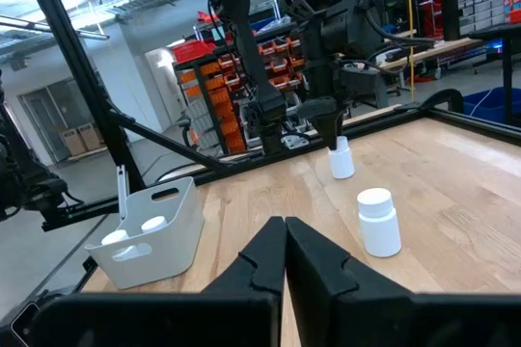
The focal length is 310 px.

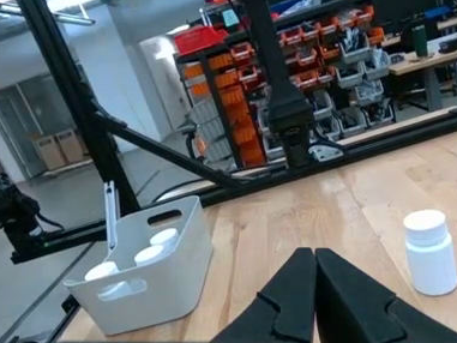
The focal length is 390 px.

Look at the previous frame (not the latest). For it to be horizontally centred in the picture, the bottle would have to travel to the left.
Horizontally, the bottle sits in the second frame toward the right.
